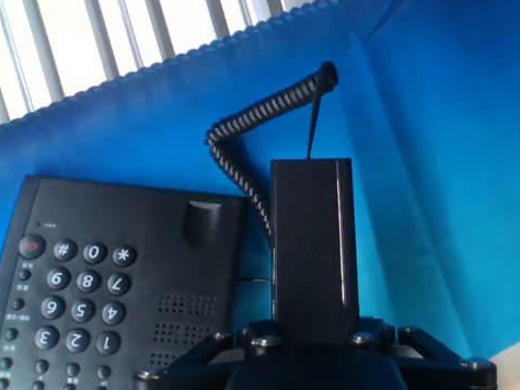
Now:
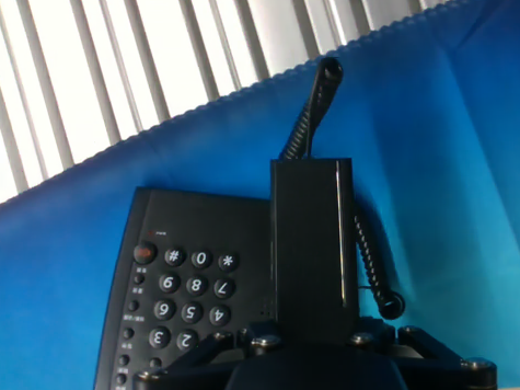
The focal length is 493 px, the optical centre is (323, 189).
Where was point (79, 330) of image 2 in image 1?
out of view
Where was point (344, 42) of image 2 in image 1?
[253, 19]
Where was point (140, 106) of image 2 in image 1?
[30, 83]
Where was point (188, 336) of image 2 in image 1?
[78, 336]
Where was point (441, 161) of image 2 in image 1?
[355, 150]
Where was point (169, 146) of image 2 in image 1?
[62, 129]
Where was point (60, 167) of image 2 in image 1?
out of view
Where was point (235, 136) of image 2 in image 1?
[137, 120]
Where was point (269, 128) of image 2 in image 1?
[174, 112]
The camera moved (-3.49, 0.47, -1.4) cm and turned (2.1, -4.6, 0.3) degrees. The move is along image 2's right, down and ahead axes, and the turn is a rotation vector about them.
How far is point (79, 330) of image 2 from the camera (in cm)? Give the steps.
In image 1: out of view, so can't triangulate
Depth by eye ≈ 36.1 cm
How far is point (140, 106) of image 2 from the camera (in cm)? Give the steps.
In image 1: (30, 83)
Lens distortion: small
With the camera's turn undone = (30, 83) rotated by (-2.1, 4.6, -0.3) degrees = (83, 107)
Shift in x = 83 − 140 = -57 px
Pixels from centre = 83 − 323 = -240 px
Depth = (focal length × move right − pixels from centre × move ahead) / shift = (493 × (-3.49) − (-240) × (-1.4)) / (-57) = (-1720.57 − 336) / (-57) = -2056.57 / (-57) = 36.1 cm
